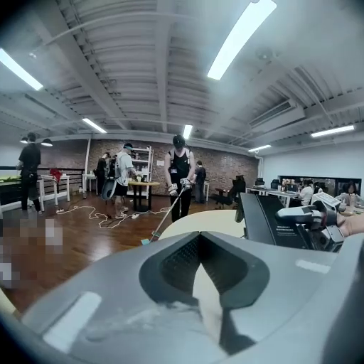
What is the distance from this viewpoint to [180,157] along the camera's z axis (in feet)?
5.268

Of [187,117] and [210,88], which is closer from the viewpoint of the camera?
[210,88]

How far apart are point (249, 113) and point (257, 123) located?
14.76 inches

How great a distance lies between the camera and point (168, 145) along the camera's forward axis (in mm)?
4530

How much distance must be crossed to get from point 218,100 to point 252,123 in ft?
4.077

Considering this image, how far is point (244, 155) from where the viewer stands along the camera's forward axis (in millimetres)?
4861

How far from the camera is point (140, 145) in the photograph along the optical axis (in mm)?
4369

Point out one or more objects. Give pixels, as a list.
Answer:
- telephone (271,221)

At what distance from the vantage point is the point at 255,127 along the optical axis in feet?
8.054

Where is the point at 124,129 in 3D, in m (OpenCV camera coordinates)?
(-2.259, -1.986, 3.741)

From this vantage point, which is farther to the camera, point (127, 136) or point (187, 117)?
point (127, 136)

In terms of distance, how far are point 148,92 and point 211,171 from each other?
12.527 ft

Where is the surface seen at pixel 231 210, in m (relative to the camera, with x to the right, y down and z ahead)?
(0.422, 0.250, 0.834)

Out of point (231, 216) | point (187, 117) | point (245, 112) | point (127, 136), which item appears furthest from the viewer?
point (127, 136)

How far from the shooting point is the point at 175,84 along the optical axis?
1.828m

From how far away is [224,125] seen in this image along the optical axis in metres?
3.344

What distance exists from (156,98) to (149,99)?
21.9cm

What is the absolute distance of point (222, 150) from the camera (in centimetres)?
471.6
